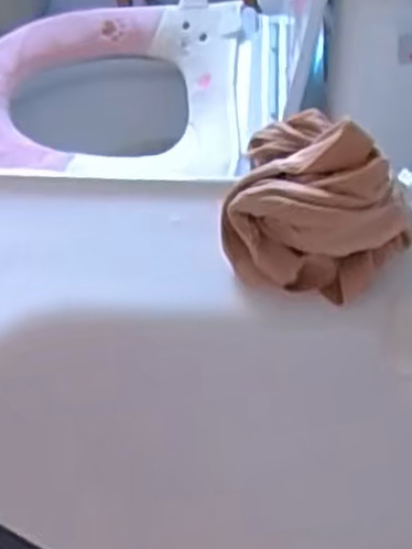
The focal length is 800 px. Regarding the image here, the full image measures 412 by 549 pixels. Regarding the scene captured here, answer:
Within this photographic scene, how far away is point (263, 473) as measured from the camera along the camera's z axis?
1.582 feet

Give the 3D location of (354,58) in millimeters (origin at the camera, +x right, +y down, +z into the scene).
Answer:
(153, -222, 797)

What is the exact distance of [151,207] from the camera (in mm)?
512

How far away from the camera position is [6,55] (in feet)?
4.011

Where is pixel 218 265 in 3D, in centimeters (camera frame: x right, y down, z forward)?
(0.8, -0.6, 49.4)

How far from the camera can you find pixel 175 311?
1.626 ft

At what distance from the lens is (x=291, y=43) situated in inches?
44.34

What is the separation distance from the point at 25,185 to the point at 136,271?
9.6cm

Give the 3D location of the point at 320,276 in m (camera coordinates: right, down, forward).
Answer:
(0.067, 0.001, 0.466)

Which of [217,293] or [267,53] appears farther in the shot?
[267,53]

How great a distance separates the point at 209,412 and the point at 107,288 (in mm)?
98

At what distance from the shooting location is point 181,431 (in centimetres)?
49.1

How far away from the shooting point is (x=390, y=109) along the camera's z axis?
2.734 feet

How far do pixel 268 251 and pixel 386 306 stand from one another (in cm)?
7.5

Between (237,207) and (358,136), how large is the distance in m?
0.085

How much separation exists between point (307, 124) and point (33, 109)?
37.30 inches

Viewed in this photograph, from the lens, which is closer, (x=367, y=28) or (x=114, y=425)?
(x=114, y=425)

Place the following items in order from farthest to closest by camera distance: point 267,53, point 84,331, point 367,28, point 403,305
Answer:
point 267,53
point 367,28
point 84,331
point 403,305

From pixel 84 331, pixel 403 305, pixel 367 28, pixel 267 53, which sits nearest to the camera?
pixel 403 305

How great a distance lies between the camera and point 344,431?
46.8cm

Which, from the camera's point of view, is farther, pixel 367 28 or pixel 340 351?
pixel 367 28

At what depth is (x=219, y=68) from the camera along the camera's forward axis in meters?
1.189

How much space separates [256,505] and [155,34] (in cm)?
90.3
